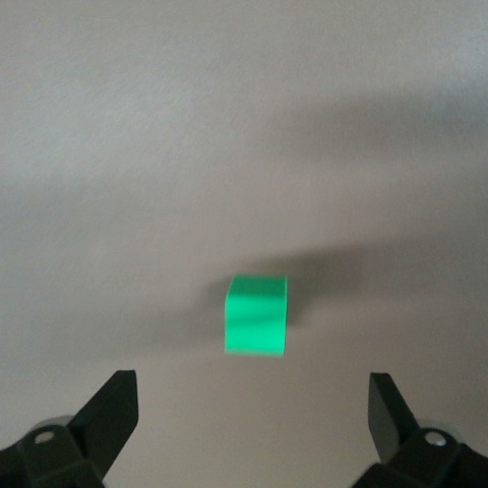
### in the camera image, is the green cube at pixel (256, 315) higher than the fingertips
Yes

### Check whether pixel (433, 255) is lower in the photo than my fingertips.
No

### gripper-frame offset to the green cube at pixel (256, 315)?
0.2 cm left, 2.1 cm up, 5.1 cm forward

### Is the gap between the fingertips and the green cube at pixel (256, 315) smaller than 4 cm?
No

